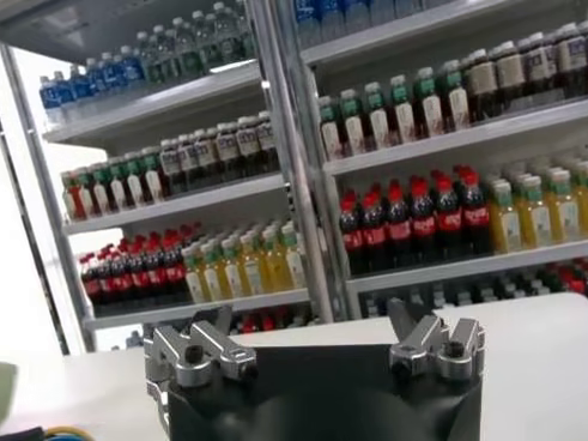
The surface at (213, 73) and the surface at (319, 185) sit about 0.51 m from each other.
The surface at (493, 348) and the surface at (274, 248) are 0.81 m apart.
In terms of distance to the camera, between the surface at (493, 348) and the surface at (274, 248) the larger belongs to the surface at (274, 248).
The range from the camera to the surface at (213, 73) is 1.29 m.
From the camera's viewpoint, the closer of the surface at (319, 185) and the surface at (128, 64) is the surface at (319, 185).
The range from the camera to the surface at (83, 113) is 1.44 m.
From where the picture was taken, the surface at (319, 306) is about 1.12 m away.
